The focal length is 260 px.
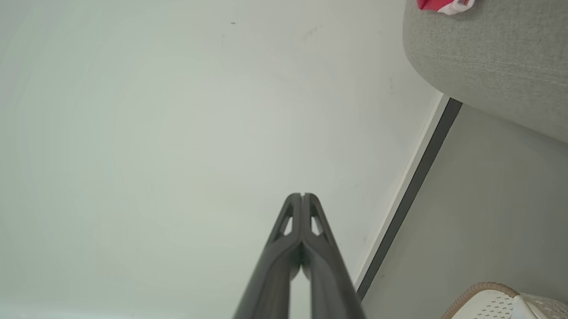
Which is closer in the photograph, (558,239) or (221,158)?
(558,239)

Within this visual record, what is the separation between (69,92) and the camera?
0.622 m

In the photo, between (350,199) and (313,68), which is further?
(350,199)

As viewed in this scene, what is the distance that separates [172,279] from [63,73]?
644mm

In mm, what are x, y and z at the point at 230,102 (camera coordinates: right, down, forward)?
(-125, -132, 635)

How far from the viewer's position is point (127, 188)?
28.33 inches

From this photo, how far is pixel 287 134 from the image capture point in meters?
0.667

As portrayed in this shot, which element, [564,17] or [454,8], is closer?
[564,17]

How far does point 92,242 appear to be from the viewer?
78.6 cm

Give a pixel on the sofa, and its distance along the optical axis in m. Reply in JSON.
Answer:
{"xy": [540, 52], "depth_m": 0.164}

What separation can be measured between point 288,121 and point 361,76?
0.665 feet

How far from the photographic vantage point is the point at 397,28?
0.577 m

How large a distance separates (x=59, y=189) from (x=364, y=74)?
2.766 feet

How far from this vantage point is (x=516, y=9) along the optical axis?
17.7 centimetres

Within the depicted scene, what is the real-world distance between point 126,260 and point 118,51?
23.94 inches

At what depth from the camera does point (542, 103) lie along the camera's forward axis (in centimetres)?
18.1

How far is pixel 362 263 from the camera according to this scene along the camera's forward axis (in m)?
0.846

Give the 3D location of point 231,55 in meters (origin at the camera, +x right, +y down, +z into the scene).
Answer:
(-0.115, -0.225, 0.596)
